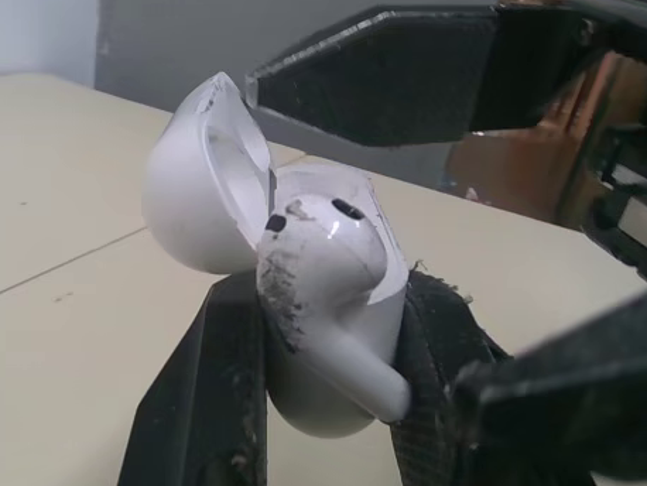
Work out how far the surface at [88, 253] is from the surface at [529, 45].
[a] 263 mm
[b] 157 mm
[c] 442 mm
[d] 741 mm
a
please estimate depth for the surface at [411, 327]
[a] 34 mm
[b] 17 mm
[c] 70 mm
c
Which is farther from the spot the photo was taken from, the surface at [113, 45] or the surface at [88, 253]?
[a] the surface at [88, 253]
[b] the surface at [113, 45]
b
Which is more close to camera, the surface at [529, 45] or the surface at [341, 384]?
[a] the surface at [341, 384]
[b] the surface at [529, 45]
a
